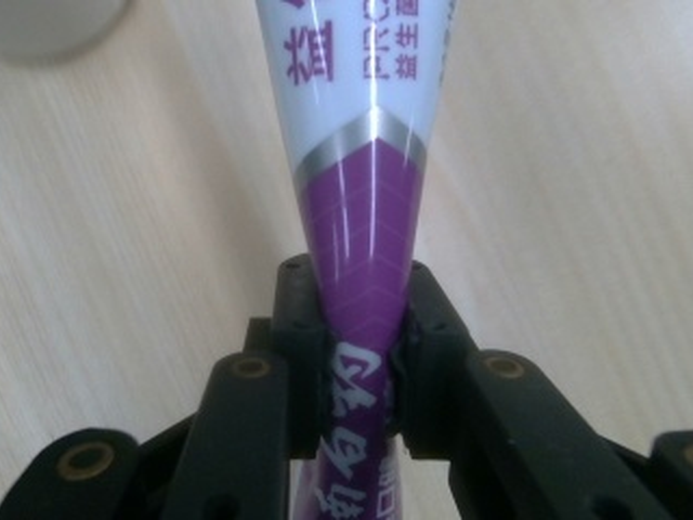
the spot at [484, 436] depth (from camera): 6 centimetres
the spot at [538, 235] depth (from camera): 18 centimetres
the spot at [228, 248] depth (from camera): 16 centimetres
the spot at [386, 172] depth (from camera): 7 centimetres
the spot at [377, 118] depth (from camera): 7 centimetres
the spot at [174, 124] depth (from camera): 16 centimetres
